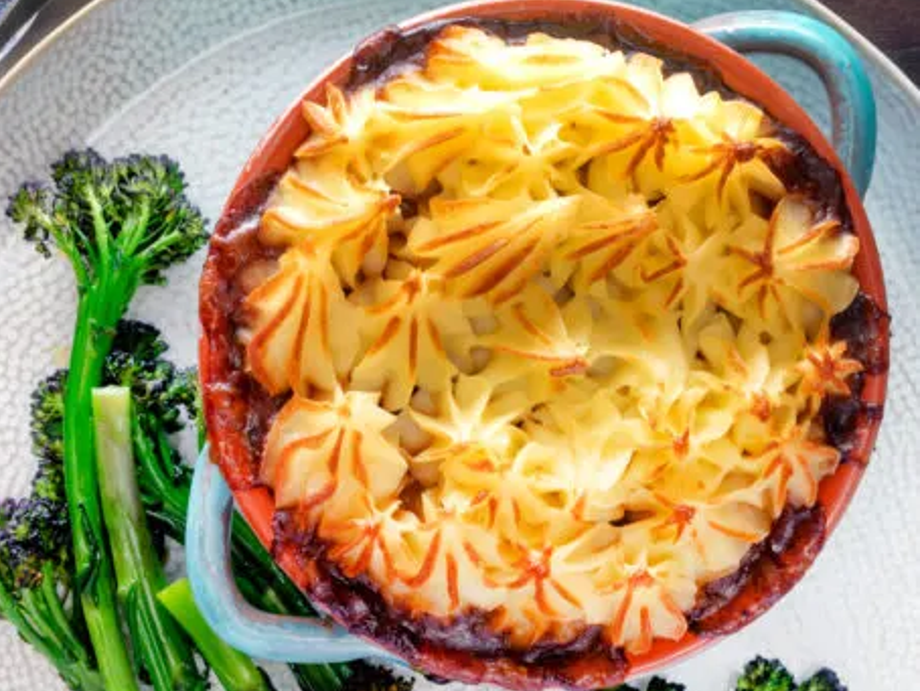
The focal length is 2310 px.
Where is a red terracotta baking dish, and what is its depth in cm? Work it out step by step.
Position in the image: (256, 408)
Edges: (232, 639), (858, 61)
Size in the image = √((858 - 232)² + (639 - 61)²) = 852 px
Physical size ≈ 16.7 cm
Distance from the camera = focal length × physical size / size in the image = 2310 × 16.7 / 852 = 45.3 cm
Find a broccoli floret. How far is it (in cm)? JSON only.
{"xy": [106, 274], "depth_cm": 51.2}
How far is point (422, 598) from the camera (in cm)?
44.1
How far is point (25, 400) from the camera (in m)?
0.527
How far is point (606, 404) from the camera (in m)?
0.435
